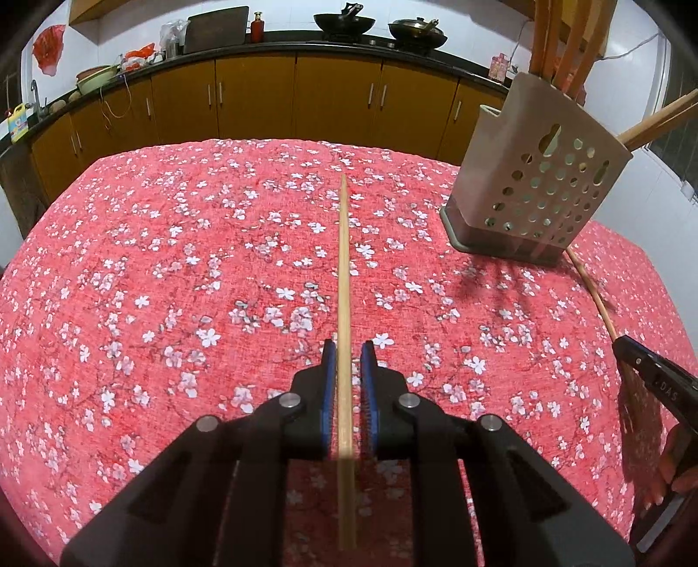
How far is the red flowered tablecloth at column 174, row 284 from me, looking through this camera? A rough figure will do.
Approximately 14 cm.
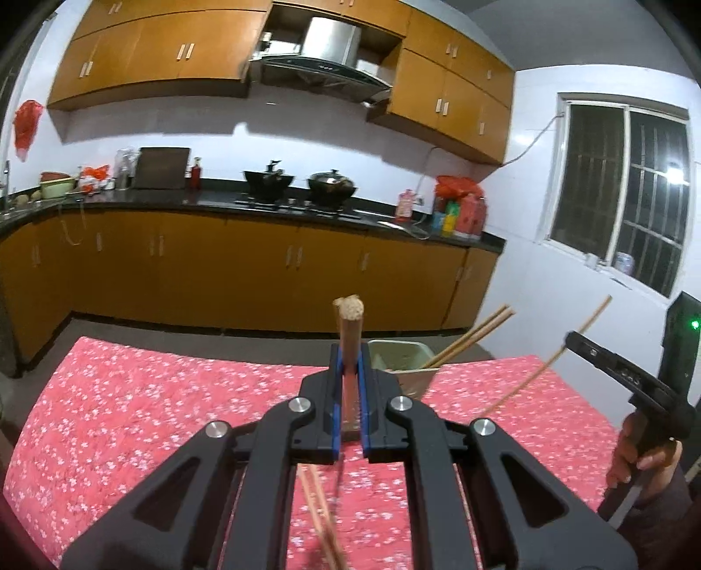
How far is the beige utensil holder at column 397, row 358 from me, looking through this camera? A rough figure will do.
Approximately 36 cm.
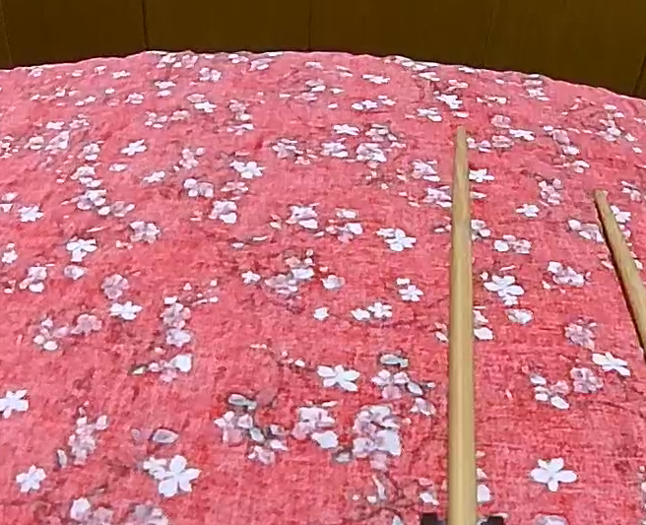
How far is the spot at column 219, row 24 from me, looking through this camera? A rough figure will do.
Approximately 125 cm.
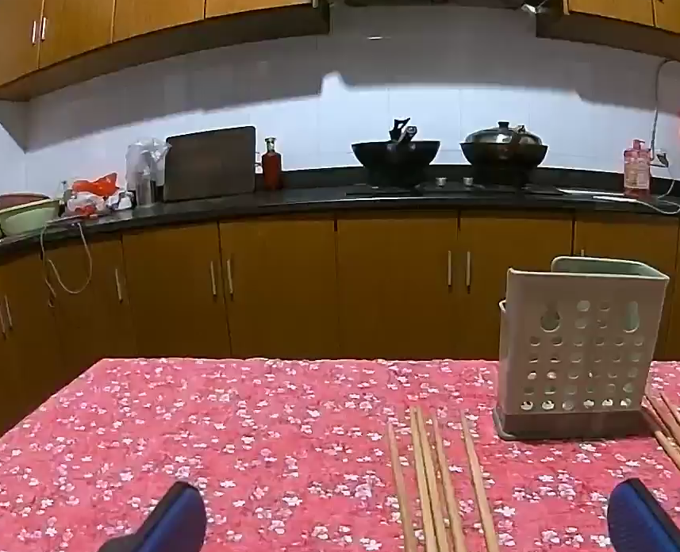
How far is the spot at column 509, row 178 from me, looking through this camera? A rough figure will do.
Approximately 165 cm.
